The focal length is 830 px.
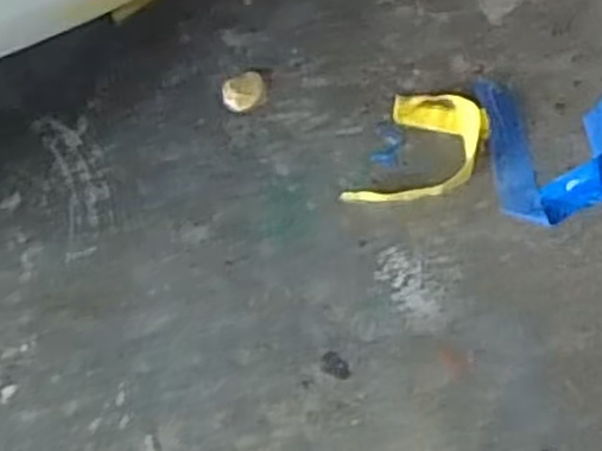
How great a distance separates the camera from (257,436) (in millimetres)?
517

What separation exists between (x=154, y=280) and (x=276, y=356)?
0.317 feet

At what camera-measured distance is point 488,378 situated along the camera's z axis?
0.510 meters

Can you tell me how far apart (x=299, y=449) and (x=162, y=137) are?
0.238m

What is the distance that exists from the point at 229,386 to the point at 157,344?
5.5 cm

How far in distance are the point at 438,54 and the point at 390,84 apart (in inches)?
1.74

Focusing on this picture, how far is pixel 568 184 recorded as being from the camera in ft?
1.720

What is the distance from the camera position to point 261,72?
24.04 inches

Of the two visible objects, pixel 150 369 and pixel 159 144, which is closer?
pixel 150 369

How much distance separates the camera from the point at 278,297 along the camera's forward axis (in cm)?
54.5

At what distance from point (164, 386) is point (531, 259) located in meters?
0.244

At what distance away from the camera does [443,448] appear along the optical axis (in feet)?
1.636

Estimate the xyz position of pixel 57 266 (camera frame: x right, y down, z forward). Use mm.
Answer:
(-156, 25, 579)

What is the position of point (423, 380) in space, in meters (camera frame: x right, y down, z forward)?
(0.076, 0.095, 0.515)

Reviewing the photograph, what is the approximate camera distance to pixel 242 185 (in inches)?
22.92

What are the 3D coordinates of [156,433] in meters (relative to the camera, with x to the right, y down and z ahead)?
(-0.084, 0.124, 0.530)

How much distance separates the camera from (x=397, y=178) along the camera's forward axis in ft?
1.867

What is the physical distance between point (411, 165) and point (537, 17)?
0.154m

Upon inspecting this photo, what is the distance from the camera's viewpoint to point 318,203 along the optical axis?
56.7 centimetres

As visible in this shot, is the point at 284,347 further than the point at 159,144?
No

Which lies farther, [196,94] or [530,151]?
[196,94]
